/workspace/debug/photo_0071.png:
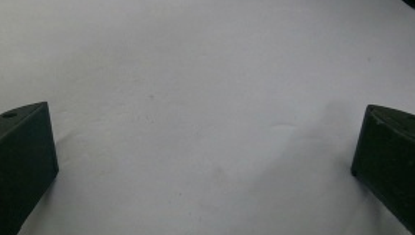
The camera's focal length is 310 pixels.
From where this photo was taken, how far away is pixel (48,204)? About 8.9 cm
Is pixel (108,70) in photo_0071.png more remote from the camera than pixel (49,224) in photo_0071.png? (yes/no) Yes
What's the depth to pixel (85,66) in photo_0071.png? About 11.0 cm
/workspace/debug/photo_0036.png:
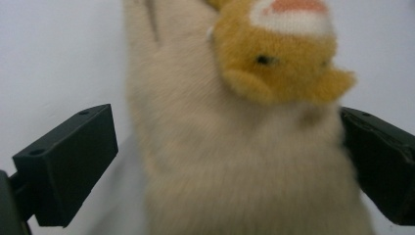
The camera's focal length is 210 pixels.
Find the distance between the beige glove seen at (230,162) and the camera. About 7.6 cm
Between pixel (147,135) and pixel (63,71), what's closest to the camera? Pixel (147,135)
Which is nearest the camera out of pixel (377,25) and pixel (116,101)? Pixel (116,101)
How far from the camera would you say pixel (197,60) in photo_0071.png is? About 11.5 cm
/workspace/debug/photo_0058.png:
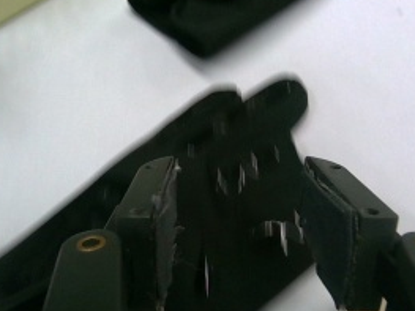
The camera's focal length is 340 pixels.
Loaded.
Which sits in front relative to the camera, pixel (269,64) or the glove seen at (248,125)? The glove seen at (248,125)
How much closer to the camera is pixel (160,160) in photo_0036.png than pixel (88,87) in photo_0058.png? 13.2 cm
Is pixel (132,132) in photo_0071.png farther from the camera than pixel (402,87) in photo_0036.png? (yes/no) No
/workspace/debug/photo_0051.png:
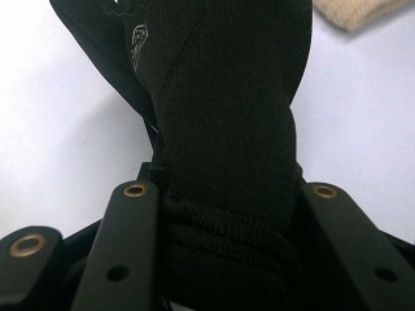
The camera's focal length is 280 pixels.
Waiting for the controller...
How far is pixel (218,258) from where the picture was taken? About 6.7 cm
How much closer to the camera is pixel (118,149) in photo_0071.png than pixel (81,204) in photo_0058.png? 6.6 cm
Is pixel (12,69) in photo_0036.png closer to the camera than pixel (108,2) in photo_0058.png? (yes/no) Yes
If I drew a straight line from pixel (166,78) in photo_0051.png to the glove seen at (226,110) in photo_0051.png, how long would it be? About 2.0 cm
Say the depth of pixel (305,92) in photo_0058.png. About 19.1 cm
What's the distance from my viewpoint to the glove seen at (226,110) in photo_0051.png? About 7.5 cm
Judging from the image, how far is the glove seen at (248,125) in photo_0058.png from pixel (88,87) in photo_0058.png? About 10.2 cm
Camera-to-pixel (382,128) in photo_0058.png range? About 17.9 cm
